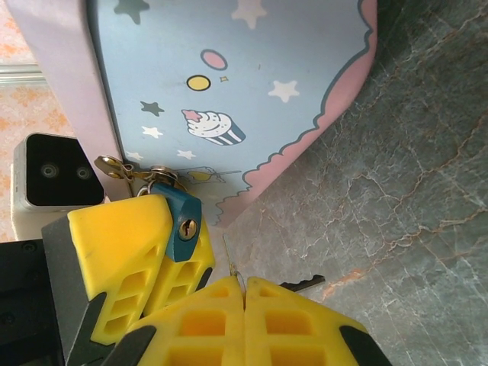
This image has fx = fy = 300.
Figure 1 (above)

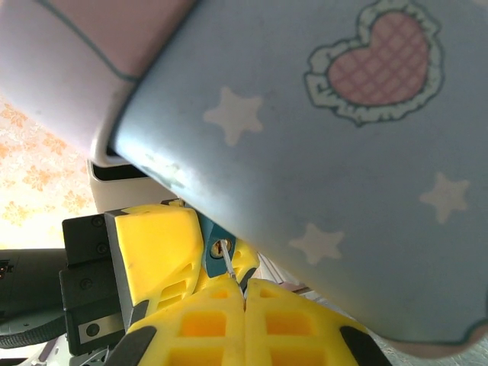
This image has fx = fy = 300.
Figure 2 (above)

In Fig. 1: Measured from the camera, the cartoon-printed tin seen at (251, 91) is 0.074 m away.
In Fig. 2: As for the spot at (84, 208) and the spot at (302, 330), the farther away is the spot at (84, 208).
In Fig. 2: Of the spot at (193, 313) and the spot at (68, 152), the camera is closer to the spot at (193, 313).
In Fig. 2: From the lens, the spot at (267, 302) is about 0.074 m away.
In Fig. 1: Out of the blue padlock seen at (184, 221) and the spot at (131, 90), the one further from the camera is the blue padlock seen at (184, 221).
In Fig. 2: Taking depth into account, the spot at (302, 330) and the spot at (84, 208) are 0.728 m apart.
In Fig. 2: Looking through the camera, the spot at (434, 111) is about 0.046 m away.
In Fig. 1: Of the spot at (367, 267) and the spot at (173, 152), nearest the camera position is the spot at (173, 152).
